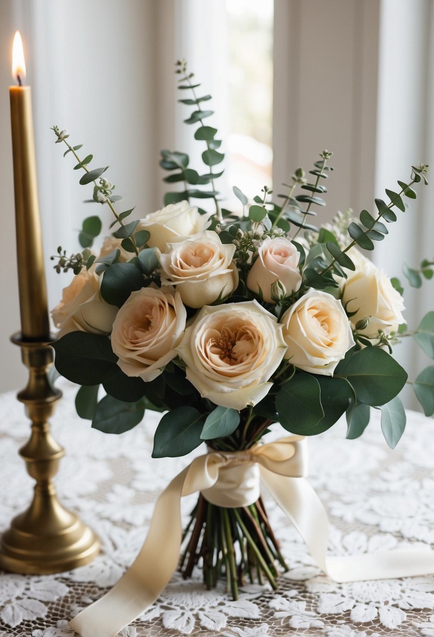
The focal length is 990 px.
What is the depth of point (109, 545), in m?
0.979
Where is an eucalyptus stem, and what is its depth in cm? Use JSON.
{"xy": [208, 148], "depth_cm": 95.3}
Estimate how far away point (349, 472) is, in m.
1.130
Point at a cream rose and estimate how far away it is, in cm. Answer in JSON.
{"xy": [232, 353], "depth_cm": 77.2}
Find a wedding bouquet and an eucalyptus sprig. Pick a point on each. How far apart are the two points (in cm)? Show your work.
Wedding bouquet: at (235, 329), depth ~ 77.2 cm
Eucalyptus sprig: at (99, 198), depth ~ 80.8 cm
Difference across the image ~ 15.3 cm
Depth difference = 80.8 - 77.2 = 3.6 cm
Total distance = sqrt(difference across the image**2 + depth difference**2) = sqrt(15.3**2 + 3.6**2) = 15.7 cm
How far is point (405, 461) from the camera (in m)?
1.146
